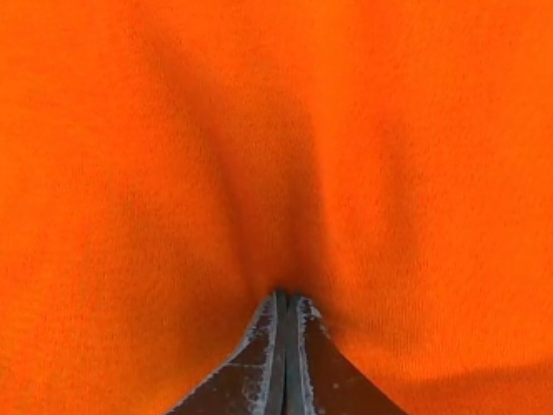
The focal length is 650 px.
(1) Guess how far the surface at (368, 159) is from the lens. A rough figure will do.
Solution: 13 centimeters
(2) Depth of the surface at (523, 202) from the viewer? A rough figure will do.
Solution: 13 centimeters
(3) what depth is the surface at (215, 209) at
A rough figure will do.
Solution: 13 centimeters
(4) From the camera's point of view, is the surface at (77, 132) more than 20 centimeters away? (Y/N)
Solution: N
